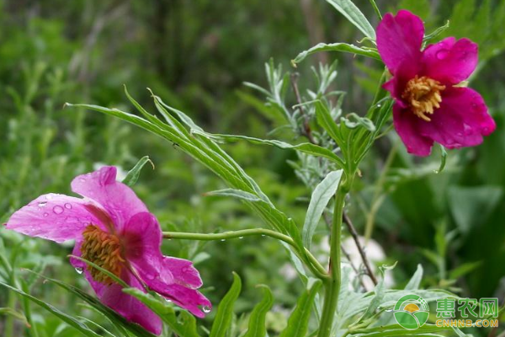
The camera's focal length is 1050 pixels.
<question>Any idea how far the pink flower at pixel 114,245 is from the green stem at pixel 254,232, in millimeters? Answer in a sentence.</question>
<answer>The direct distance between the pink flower at pixel 114,245 and the green stem at pixel 254,232 works out to 61mm.</answer>
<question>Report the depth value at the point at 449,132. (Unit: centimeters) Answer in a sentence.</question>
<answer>The point at 449,132 lies at roughly 46.1cm from the camera.</answer>
